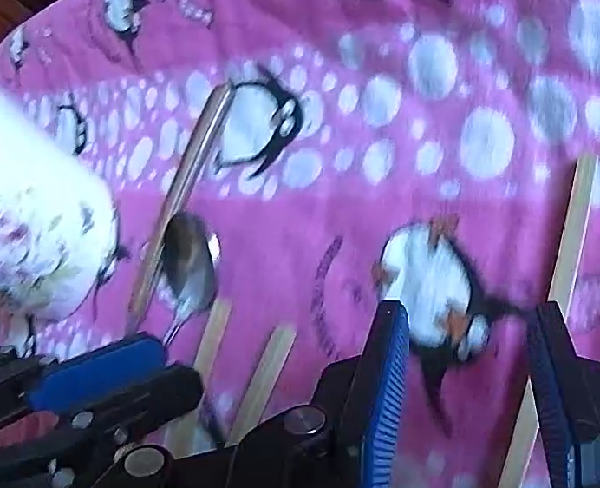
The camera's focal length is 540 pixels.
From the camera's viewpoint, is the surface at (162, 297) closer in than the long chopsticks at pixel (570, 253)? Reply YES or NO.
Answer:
NO
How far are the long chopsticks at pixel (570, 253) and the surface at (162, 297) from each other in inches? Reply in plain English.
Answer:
distance from the long chopsticks at pixel (570, 253) to the surface at (162, 297) is roughly 6.7 in
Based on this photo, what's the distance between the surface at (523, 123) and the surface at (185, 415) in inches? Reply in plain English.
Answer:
The surface at (523, 123) and the surface at (185, 415) are 6.5 in apart.
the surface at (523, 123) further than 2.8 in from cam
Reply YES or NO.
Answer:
YES
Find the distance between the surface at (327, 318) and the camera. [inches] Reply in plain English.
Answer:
From the viewpoint of this photo, the surface at (327, 318) is 7.0 in away.
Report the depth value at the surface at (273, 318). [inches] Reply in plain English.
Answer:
The range from the camera to the surface at (273, 318) is 7.6 in.
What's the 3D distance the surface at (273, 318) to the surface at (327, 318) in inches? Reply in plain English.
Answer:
The surface at (327, 318) lies at a distance from the surface at (273, 318) of about 0.9 in.
